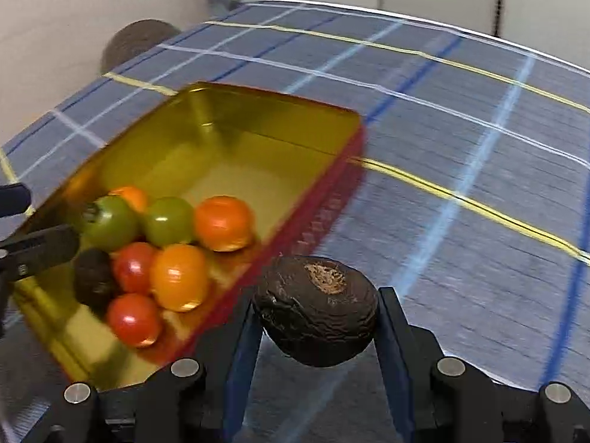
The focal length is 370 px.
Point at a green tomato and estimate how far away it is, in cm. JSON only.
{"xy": [110, 224], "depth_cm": 19.9}
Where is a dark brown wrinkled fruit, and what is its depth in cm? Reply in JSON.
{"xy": [317, 305], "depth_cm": 10.1}
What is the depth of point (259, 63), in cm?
44.2
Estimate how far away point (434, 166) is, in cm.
27.6
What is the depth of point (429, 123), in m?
0.316
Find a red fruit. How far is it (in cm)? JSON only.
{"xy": [134, 260], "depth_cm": 20.4}
